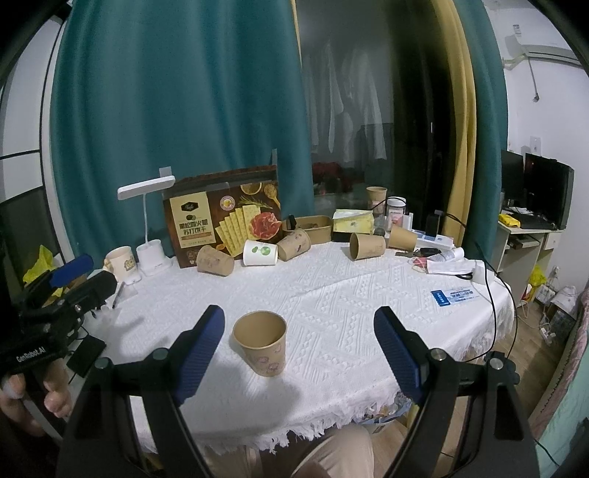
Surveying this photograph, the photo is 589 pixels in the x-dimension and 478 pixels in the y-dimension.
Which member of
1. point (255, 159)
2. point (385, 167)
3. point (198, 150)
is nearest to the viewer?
point (198, 150)

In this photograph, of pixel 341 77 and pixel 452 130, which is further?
pixel 341 77

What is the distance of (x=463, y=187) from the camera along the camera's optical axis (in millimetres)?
817

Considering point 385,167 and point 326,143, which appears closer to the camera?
point 326,143

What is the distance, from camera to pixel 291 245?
60.7cm

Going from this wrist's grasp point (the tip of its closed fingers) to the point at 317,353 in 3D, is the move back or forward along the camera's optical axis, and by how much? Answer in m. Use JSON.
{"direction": "forward", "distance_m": 0.203}

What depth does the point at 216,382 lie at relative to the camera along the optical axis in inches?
11.06

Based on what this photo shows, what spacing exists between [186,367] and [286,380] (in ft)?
0.883

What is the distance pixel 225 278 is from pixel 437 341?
1.639 feet

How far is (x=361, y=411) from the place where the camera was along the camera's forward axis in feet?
0.913

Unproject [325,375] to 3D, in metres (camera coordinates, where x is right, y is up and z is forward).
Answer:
(0.042, -0.190, 0.293)

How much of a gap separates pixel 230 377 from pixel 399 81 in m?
1.532

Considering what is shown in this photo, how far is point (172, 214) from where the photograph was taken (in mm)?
552

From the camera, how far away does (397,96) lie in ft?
3.423

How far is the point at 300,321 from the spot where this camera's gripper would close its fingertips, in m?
0.294

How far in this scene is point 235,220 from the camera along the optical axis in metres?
0.603

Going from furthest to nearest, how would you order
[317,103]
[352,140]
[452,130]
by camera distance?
[352,140]
[317,103]
[452,130]

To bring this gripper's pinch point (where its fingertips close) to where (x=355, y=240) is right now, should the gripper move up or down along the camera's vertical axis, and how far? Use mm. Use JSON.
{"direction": "up", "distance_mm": 53}

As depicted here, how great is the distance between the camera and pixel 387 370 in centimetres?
28.3

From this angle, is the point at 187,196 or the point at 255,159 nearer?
the point at 187,196

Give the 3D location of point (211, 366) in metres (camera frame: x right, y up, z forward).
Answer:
(-0.139, -0.195, 0.310)

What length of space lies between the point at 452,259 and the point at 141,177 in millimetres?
944

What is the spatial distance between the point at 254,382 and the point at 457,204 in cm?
106.7

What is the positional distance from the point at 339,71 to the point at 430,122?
0.609 meters

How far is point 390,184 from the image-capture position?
131.8 centimetres

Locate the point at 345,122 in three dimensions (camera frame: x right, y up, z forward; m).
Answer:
(0.275, 0.716, 1.147)

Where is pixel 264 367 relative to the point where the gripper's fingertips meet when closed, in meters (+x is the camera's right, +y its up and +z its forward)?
(-0.046, -0.131, 0.149)
